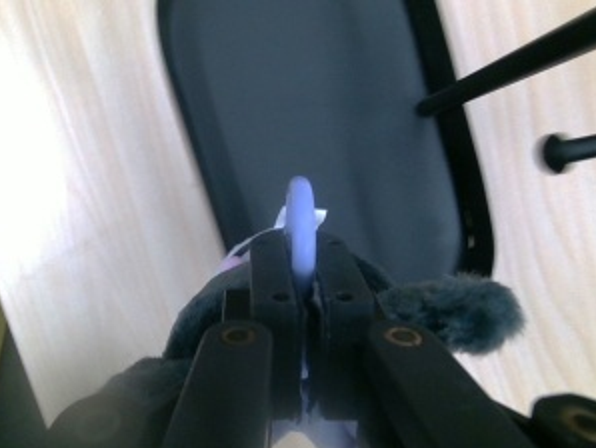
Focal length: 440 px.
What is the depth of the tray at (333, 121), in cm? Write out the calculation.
Physical size ~ 13.8 cm
Edge pixels: (199, 162), (413, 110)
Size in the image = sqrt((413 - 199)**2 + (162 - 110)**2) = 220 px
Distance = focal length * physical size / size in the image = 440 * 13.8 / 220 = 27.6 cm
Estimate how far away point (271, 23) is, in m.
0.267
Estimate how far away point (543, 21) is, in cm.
26.7
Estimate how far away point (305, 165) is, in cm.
27.7
